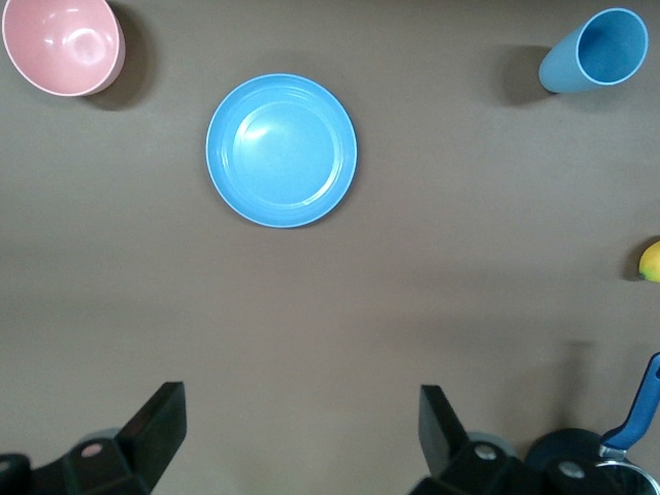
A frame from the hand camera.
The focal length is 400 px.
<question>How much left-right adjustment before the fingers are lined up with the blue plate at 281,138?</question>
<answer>5.5 centimetres to the left, more or less.</answer>
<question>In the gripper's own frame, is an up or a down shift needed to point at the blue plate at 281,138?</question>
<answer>Go up.</answer>
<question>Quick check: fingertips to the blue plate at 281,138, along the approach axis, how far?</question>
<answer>39.7 centimetres.</answer>
